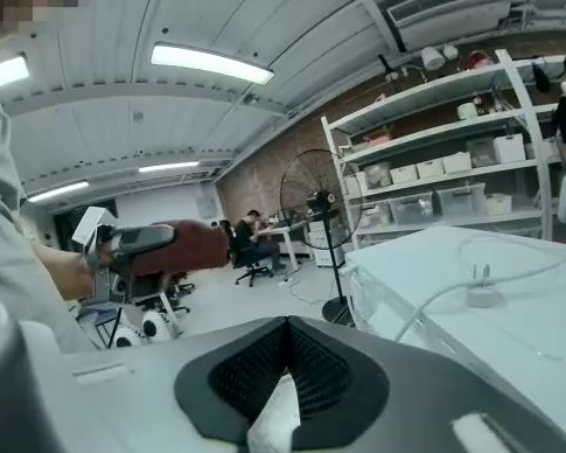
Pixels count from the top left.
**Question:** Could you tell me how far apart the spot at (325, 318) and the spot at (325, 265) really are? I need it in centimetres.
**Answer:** 126.5 centimetres

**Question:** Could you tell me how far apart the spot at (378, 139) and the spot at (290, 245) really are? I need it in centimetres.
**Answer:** 199.1 centimetres

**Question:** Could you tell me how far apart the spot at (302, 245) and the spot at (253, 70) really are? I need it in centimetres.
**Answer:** 282.5 centimetres

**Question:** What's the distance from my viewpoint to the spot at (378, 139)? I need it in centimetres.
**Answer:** 159.0 centimetres

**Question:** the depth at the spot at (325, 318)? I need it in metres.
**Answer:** 1.453 metres

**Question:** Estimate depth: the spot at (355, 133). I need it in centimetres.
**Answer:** 218.2 centimetres

